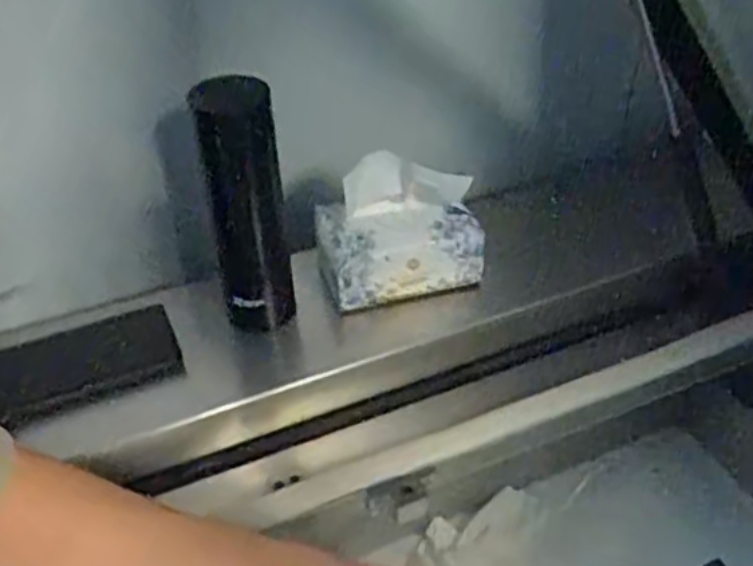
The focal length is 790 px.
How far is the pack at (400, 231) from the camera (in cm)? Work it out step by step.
Endpoints: (315, 231), (484, 232)
True size ≈ 15.6 cm
Size in the image = sqrt((484 - 315)^2 + (232 - 231)^2) = 169 px
Distance = focal length * true size / size in the image = 790 * 15.6 / 169 = 72.9 cm
